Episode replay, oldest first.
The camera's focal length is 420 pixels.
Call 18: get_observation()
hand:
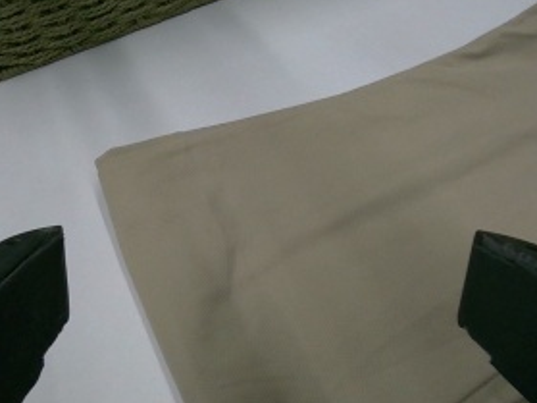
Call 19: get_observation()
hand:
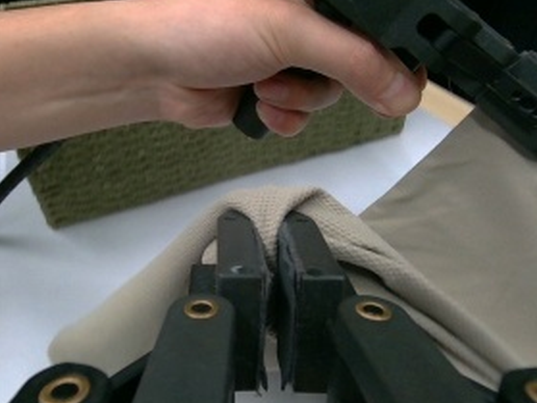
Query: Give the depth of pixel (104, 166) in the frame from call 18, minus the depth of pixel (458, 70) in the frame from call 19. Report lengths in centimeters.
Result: 5.1 cm
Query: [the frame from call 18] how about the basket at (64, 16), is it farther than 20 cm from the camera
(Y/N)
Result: Y
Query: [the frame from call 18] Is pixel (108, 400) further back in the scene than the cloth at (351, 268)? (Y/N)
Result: N
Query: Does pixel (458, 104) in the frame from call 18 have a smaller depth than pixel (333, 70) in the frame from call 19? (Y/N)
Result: N
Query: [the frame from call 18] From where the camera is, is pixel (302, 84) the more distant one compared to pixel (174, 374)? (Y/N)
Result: Y
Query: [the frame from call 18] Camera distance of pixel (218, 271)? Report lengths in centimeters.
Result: 18.3 cm
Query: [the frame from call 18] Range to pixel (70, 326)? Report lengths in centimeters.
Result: 17.5 cm
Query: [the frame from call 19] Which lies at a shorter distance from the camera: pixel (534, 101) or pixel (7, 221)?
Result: pixel (534, 101)
